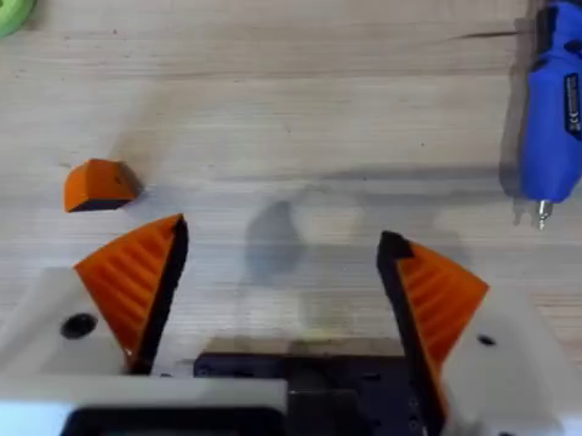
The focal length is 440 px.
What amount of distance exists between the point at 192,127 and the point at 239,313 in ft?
0.56

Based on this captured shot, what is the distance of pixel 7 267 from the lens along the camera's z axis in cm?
40.1

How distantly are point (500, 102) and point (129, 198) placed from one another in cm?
32.3

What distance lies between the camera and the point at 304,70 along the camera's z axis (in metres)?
0.38

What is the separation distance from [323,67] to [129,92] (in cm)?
17.2

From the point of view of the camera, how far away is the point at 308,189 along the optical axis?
1.270 ft

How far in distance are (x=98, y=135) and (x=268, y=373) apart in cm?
25.9

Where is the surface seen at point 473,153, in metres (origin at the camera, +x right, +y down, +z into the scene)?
(0.155, -0.055, 0.380)

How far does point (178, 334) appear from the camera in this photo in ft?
1.31

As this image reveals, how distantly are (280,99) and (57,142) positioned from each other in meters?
0.20

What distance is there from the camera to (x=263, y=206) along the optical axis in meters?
0.39

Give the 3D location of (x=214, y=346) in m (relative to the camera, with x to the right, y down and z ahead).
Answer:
(-0.069, 0.116, 0.398)

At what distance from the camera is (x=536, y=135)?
348 mm

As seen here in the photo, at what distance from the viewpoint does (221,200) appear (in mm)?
391

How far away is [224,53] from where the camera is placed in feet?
1.26

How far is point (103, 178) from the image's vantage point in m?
0.34

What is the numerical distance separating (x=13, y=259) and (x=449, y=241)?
1.281 feet

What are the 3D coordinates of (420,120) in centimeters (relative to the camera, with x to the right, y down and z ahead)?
(11.0, -8.3, 38.0)
